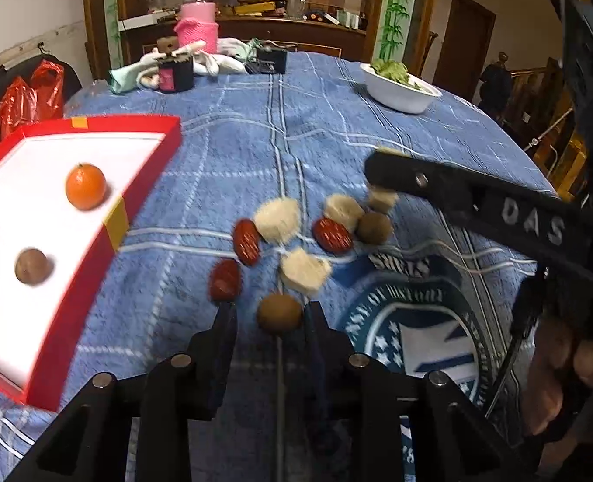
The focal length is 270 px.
1. Which is nearer to us in this shot, the point at x=387, y=251 or the point at x=127, y=332?
A) the point at x=387, y=251
B) the point at x=127, y=332
B)
2. Which is nearer to us in this shot, the point at x=350, y=246 or the point at x=74, y=84?
A) the point at x=350, y=246
B) the point at x=74, y=84
A)
3. Which is nearer to us in this shot, the point at x=388, y=423 or the point at x=401, y=250?
A) the point at x=401, y=250
B) the point at x=388, y=423
B)
4. please estimate depth for the point at x=115, y=261
A) 0.068 m
B) 0.142 m
C) 0.297 m
B)
5. What is the direct line distance between the point at x=388, y=423 and the point at x=350, y=246?
A) 0.254 m
B) 0.124 m
C) 0.521 m
B)
